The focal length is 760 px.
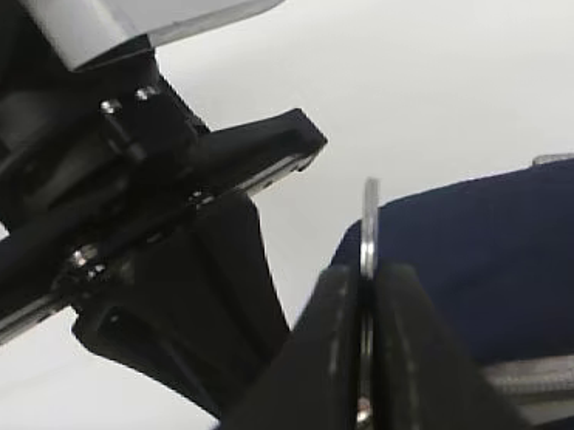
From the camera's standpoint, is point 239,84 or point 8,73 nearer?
point 8,73

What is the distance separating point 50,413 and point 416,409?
416mm

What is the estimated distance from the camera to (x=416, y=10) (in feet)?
2.116

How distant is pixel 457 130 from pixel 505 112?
40mm

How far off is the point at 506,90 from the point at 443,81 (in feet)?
0.165

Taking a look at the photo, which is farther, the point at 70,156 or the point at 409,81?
the point at 409,81

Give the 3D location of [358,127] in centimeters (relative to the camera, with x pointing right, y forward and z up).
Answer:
(5.3, 56.4, 6.5)

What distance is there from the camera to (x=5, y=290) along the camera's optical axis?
7.85 inches

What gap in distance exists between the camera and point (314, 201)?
524 millimetres

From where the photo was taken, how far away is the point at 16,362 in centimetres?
48.6

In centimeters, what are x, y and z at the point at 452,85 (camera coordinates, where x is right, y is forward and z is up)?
(12.8, 57.4, 10.0)

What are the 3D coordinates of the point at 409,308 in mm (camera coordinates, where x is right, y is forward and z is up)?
(16, 100, -12)

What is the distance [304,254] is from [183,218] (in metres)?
0.287

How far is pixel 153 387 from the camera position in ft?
1.495

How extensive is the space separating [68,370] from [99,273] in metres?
0.291

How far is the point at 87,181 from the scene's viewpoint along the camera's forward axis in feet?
0.688

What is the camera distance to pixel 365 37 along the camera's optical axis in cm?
63.4

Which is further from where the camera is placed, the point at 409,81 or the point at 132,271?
the point at 409,81

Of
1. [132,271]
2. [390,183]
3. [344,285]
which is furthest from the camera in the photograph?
[390,183]

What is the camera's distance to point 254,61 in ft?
2.093

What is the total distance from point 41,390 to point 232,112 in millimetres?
243

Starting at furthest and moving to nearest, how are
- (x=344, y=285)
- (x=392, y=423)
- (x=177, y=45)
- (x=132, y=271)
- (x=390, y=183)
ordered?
(x=177, y=45), (x=390, y=183), (x=132, y=271), (x=344, y=285), (x=392, y=423)

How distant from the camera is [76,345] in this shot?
0.486 meters
